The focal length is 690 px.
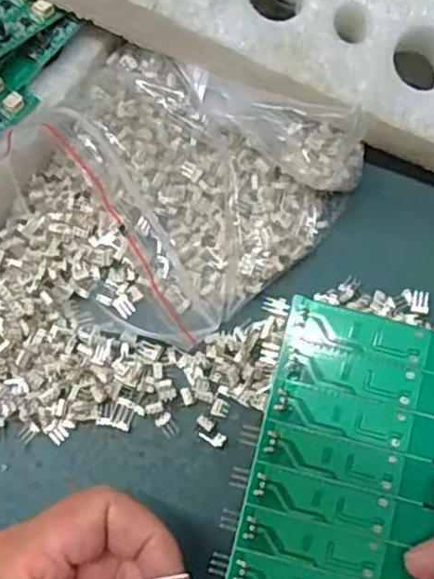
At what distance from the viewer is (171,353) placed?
0.320 meters

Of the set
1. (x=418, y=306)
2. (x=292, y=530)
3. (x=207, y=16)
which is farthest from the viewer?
(x=418, y=306)

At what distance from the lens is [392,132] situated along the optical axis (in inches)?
11.83

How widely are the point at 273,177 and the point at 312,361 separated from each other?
12.9cm

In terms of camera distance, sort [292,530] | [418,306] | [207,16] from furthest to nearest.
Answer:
[418,306] > [207,16] > [292,530]

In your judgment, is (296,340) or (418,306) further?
(418,306)

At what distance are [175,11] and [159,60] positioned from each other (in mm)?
48

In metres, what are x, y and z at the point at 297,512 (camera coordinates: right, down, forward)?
(0.026, 0.072, 0.224)

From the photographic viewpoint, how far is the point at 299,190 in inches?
12.94

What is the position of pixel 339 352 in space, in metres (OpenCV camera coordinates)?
(0.041, 0.021, 0.231)

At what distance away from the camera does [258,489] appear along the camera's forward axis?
225 mm

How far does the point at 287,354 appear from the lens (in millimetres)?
230

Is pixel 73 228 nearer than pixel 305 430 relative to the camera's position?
No

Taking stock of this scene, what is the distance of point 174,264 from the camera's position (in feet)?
1.082

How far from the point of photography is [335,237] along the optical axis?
0.338 metres

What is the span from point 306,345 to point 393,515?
2.40 inches

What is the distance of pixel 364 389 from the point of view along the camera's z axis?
23.0 cm

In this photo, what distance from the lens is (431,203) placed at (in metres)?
0.344

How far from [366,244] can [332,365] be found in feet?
0.398

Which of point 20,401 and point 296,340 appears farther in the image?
point 20,401

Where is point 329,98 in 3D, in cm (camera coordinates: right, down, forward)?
(4.8, -8.1, 29.4)

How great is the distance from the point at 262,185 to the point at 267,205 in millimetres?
11

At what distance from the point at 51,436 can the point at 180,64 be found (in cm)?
18.3
